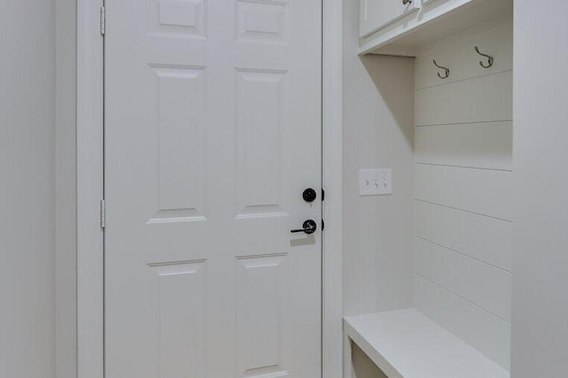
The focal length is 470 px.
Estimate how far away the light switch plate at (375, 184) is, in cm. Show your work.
Endpoints: (358, 182), (392, 182)
Actual span: about 15.3 cm
Span in the image = 392 - 358 = 34 px
Depth = focal length * actual span / span in the image = 470 * 15.3 / 34 = 211.5 cm
